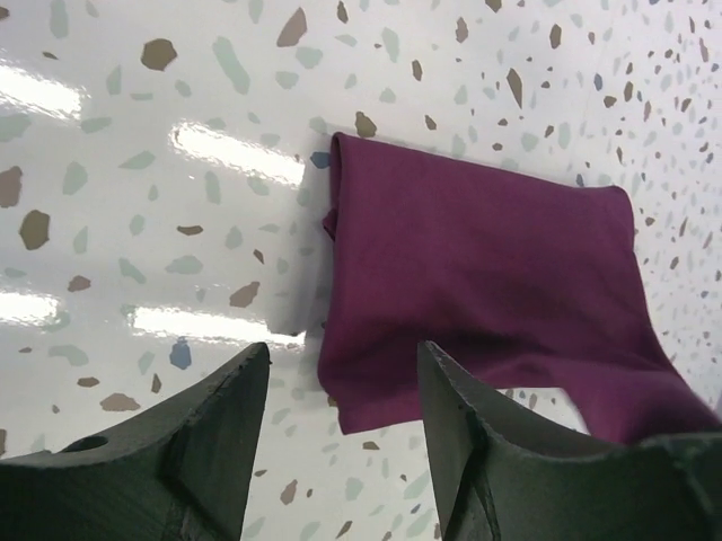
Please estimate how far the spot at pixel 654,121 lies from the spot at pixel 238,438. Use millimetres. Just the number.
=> 535
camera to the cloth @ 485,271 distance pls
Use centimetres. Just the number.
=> 33.5
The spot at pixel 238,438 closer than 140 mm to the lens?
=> yes
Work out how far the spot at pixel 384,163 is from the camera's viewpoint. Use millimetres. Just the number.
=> 284
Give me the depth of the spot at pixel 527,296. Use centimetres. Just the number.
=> 35.8
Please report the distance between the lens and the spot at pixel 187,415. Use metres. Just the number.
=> 0.086
